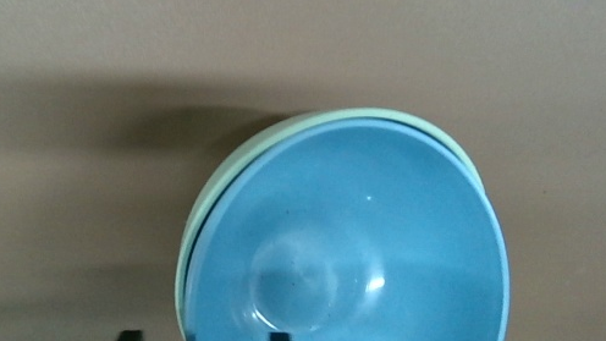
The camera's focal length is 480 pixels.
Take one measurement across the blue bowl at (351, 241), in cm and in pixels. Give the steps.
Actual size ≈ 12.6 cm
Edge pixels: (181, 306), (505, 256)
Size in the image = √((505 − 181)² + (306 − 256)²) = 328 px
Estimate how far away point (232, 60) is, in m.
0.200
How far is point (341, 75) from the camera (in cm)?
21.5
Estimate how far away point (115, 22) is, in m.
0.184
